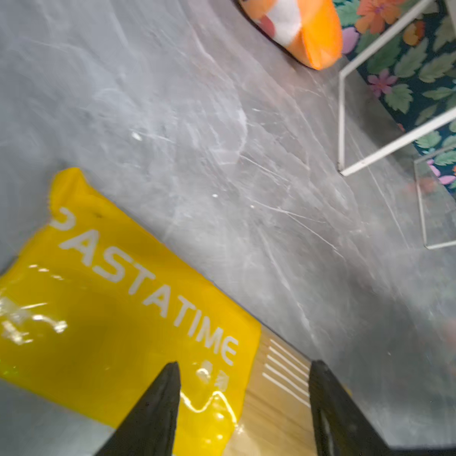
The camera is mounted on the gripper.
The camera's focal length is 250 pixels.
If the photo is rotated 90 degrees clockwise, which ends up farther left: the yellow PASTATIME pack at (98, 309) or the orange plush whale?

The yellow PASTATIME pack.

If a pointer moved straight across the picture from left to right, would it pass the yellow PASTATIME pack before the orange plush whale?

Yes.

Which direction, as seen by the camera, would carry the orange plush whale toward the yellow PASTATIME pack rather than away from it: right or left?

Left.

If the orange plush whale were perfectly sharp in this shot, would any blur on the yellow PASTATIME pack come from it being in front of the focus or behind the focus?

In front of the focus.

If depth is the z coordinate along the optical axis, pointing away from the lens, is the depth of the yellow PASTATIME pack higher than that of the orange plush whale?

No.

